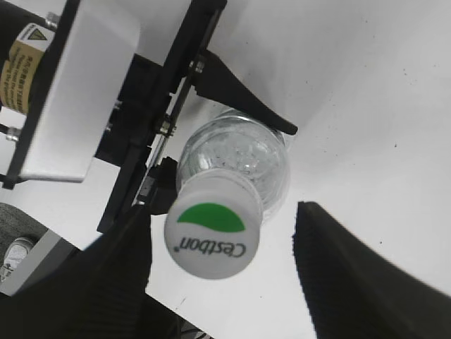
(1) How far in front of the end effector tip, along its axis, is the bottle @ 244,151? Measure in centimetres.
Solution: 5.2 centimetres
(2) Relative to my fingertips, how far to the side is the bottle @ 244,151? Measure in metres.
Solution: right by 0.011 metres
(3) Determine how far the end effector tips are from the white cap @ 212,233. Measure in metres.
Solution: 0.014 metres
